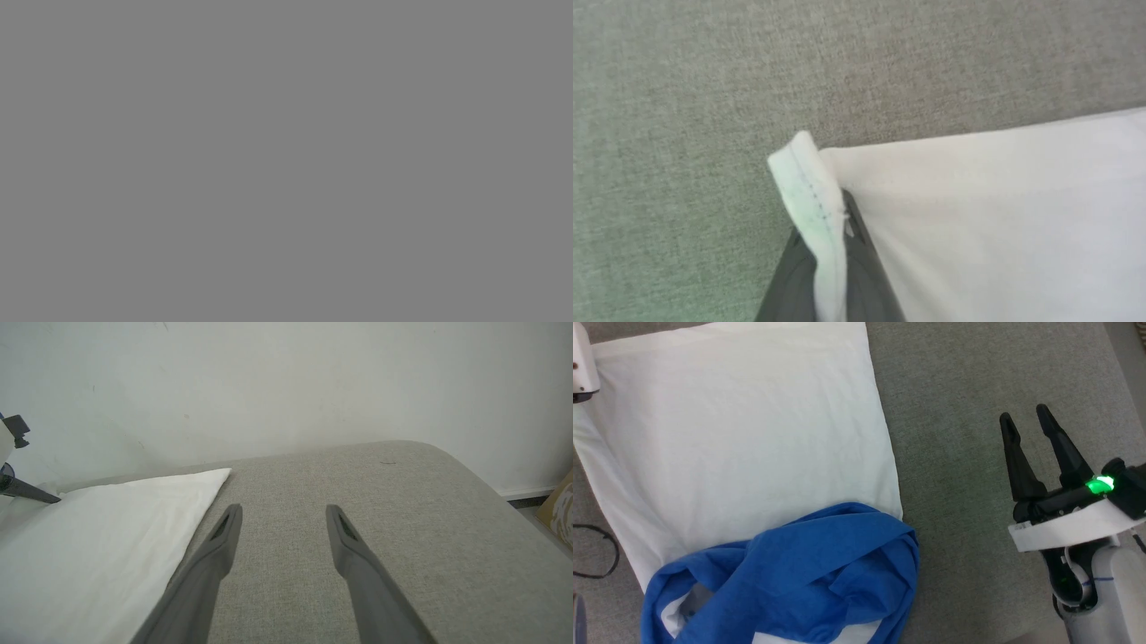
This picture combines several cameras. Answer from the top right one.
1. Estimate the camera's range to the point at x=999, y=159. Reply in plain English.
It's roughly 111 millimetres from the lens.
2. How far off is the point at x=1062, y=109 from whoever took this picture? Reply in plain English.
It's about 116 millimetres away.
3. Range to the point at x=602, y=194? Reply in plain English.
100 millimetres, roughly.
